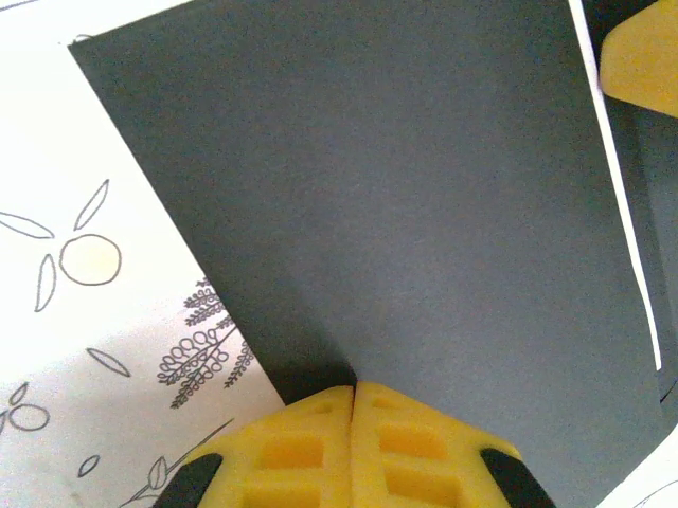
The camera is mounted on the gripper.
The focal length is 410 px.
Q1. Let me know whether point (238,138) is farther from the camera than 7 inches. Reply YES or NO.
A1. NO

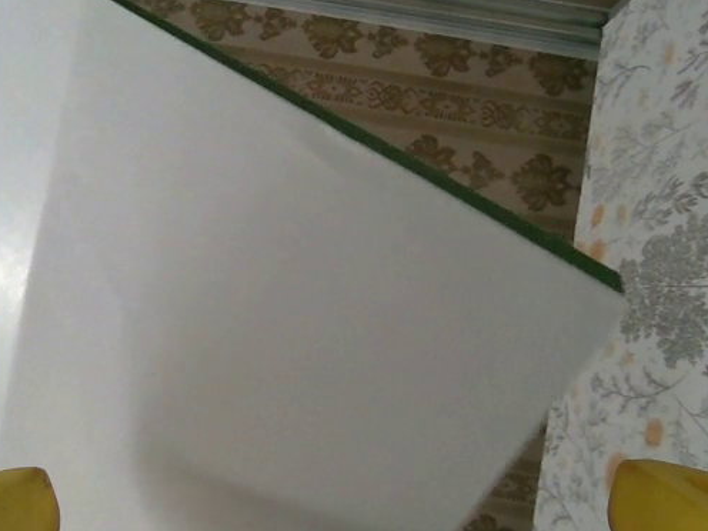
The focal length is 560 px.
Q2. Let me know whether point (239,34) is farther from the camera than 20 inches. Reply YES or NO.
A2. YES

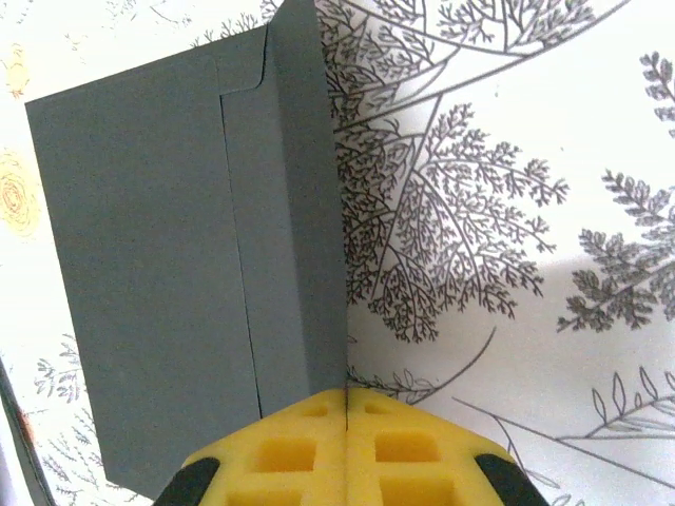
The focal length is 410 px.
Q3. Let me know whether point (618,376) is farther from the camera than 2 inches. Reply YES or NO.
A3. YES

